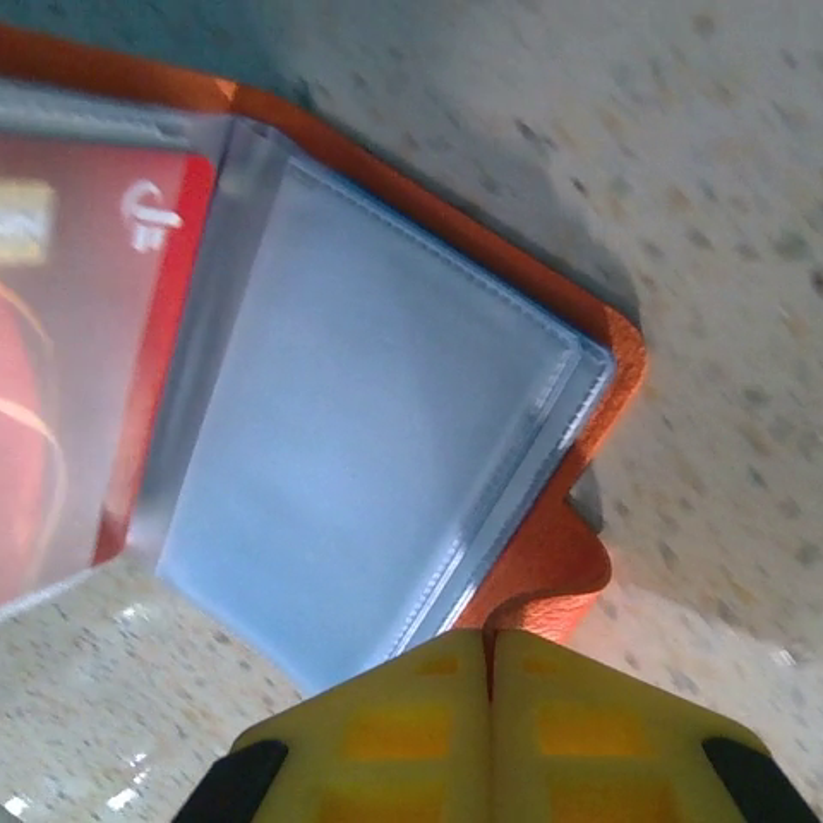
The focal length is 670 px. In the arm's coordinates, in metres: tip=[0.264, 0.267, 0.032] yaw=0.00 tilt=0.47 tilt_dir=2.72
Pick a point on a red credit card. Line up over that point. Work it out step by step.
Red credit card: at (35, 343)
Going straight down, the gripper lands at: (519, 631)
Error right in the image ≈ -0.066 m
Error up in the image ≈ 0.044 m
Image right, in the arm's axes = (cos(yaw), sin(yaw)) = (cos(0.00), sin(0.00)) = (1.000, 0.000)
Image up, in the arm's axes = (-sin(yaw), cos(yaw)) = (0.000, 1.000)
Move = error right * image right + error up * image up = -0.066 * (1.000, 0.000) + 0.044 * (0.000, 1.000) = (-0.066, 0.044) m
New position = tip + move = (0.264, 0.267) + (-0.066, 0.044) = (0.198, 0.311) m
Distance to move = sqrt((-0.066)^2 + 0.044^2) = 0.079 m
Lined up before the move (within 0.02 m)? 0.079 >= 0.02, so no
